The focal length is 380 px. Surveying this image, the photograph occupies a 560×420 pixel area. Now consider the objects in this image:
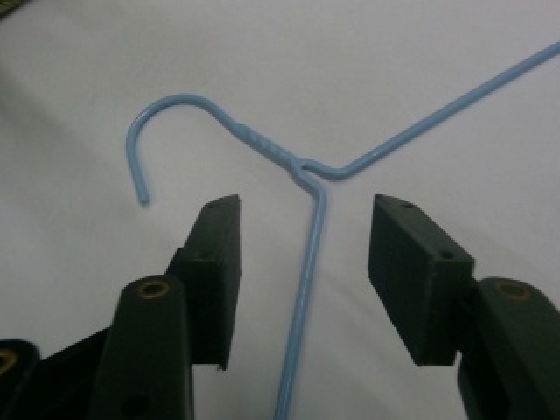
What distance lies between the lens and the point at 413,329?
7.9 cm

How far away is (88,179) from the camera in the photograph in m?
0.179

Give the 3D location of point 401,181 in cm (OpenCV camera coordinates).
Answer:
(5.2, -1.2, 16.3)

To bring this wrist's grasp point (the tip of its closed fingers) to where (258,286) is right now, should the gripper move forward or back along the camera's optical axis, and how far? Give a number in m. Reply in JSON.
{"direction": "forward", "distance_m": 0.040}

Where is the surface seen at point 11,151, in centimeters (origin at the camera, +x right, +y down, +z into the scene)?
(-13.7, -3.0, 18.9)

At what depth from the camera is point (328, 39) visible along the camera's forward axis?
197 mm

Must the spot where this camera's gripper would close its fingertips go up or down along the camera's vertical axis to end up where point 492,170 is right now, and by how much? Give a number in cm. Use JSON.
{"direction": "up", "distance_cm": 2.5}

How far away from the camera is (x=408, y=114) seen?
0.175 metres

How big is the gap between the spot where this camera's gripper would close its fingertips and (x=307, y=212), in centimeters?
5.0

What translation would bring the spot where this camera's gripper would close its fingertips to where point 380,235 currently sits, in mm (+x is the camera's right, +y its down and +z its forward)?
(19, -2, -16)

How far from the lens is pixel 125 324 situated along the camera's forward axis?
0.061m

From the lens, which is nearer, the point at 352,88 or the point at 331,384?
the point at 331,384

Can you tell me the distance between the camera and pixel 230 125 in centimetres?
18.1

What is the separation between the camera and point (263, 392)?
0.450ft

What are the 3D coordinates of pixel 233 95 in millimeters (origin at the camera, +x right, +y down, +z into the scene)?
(-23, -57, 189)

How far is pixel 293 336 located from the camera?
143 millimetres

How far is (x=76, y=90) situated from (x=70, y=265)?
3.86 inches

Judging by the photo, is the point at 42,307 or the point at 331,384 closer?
the point at 331,384

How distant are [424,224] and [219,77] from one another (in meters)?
0.144

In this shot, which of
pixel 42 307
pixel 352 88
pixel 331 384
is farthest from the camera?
pixel 352 88

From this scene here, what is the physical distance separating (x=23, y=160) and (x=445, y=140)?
7.98 inches

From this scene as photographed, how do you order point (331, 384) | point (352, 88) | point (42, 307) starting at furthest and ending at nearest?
point (352, 88), point (42, 307), point (331, 384)

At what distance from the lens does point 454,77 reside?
18.0cm

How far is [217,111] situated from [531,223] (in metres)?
0.144

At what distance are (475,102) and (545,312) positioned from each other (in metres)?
0.135

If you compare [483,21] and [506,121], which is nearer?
[506,121]

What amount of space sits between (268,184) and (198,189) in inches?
1.26
